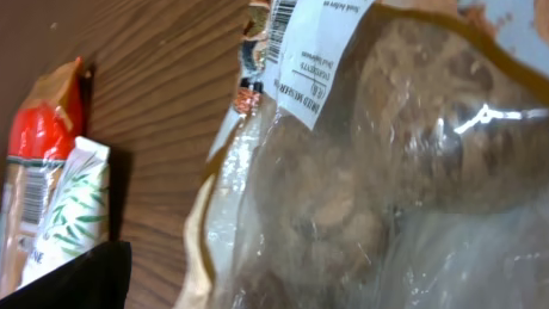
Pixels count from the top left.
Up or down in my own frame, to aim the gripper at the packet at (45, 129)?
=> down
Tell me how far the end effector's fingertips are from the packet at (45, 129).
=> 25.3 centimetres
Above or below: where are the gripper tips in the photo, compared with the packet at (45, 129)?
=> below
